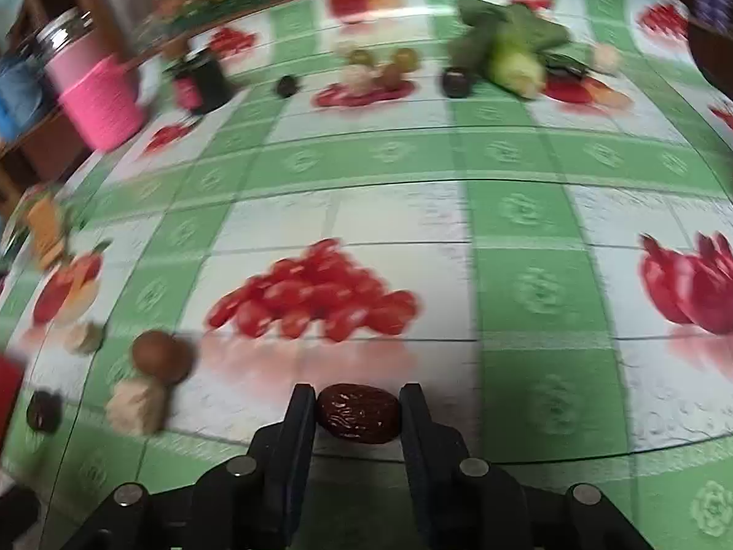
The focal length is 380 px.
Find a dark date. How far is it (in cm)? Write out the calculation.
Location: (360, 413)
Edges: (356, 441), (361, 384)
Apparent size = √((361 - 356)² + (441 - 384)²) = 57 px
True size ≈ 1.8 cm
Distance from the camera = focal length · true size / apparent size = 380 · 1.8 / 57 = 12.0 cm
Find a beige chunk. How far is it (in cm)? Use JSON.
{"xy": [135, 410], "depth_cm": 12.5}
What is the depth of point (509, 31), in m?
0.217
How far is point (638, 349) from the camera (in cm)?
11.8
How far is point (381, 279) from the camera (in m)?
0.161
